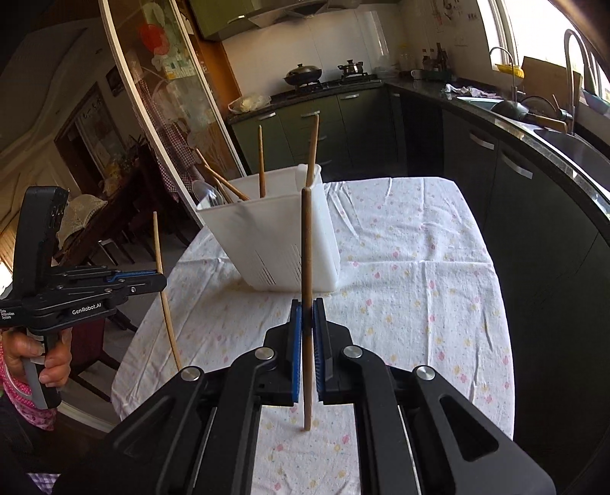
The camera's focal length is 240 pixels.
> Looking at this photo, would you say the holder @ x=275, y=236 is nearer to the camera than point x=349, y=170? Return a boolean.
True
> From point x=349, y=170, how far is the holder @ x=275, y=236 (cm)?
185.9 centimeters
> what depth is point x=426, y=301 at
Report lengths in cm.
25.7 centimeters
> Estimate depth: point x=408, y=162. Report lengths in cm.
148.6 centimeters
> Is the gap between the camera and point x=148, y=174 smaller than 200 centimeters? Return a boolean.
True
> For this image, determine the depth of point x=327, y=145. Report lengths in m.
1.764 meters
